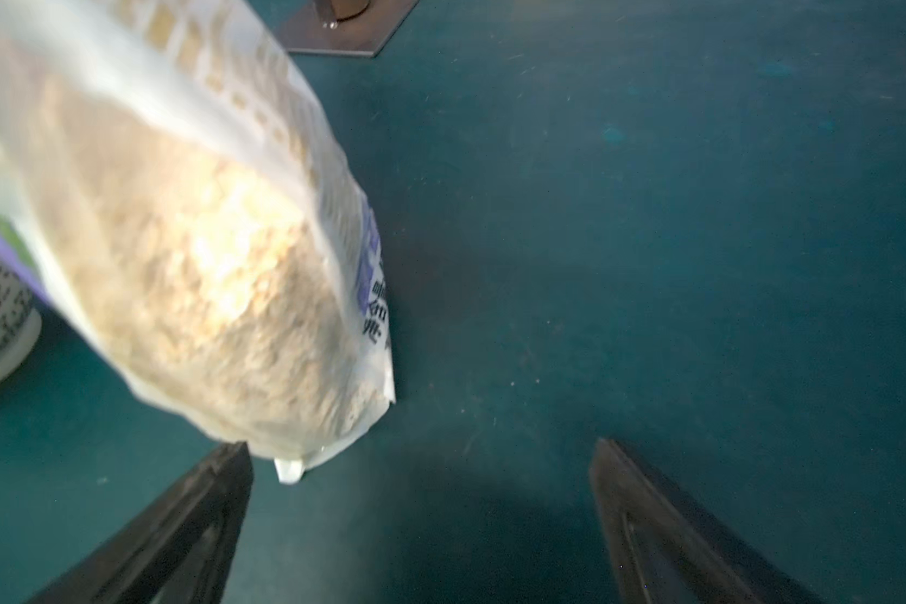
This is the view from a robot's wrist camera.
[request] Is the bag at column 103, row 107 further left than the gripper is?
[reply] Yep
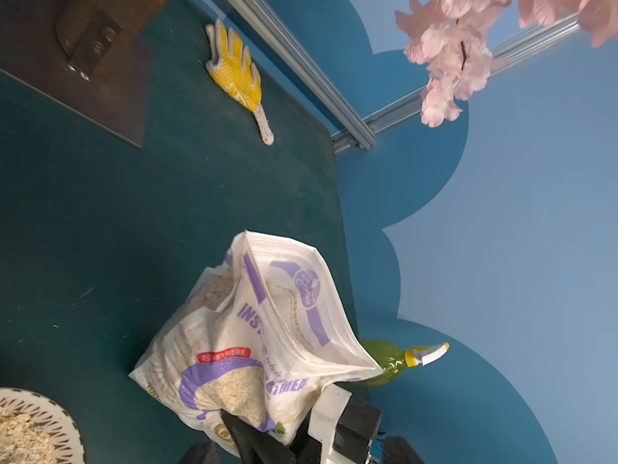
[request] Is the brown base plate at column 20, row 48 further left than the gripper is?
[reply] Yep
